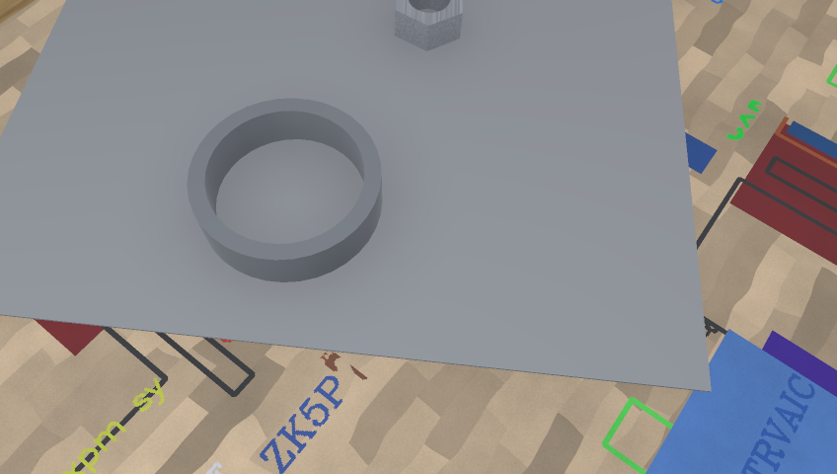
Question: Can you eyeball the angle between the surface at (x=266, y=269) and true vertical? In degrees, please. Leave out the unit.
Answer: 0

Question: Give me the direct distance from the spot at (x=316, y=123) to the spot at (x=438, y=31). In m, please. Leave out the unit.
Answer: 0.09

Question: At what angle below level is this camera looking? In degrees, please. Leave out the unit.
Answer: 62

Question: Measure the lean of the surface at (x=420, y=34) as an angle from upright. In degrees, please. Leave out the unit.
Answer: 0

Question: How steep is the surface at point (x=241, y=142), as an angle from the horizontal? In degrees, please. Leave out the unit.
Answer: 90

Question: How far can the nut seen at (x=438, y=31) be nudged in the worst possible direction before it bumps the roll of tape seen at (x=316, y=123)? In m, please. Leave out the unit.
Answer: 0.08

